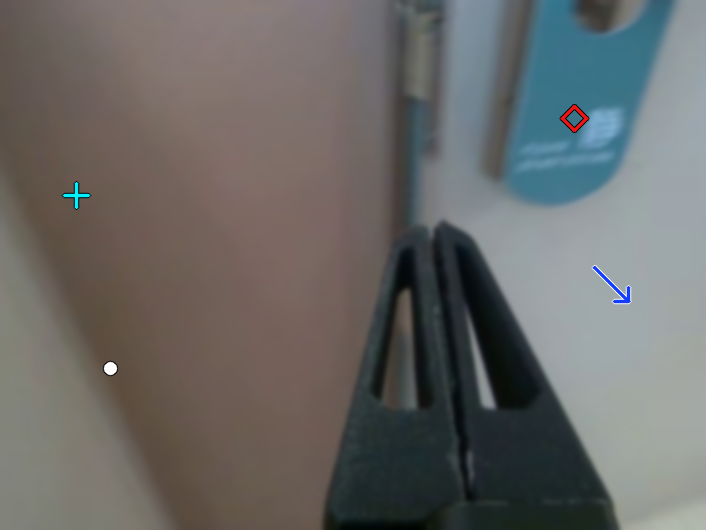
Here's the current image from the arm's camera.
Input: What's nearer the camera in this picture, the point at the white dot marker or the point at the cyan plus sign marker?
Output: the point at the cyan plus sign marker
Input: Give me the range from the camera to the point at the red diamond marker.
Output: 332 mm
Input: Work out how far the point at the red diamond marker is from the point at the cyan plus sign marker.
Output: 398 mm
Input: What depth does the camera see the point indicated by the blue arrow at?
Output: 582 mm
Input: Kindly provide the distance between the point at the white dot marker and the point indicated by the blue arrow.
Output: 571 mm
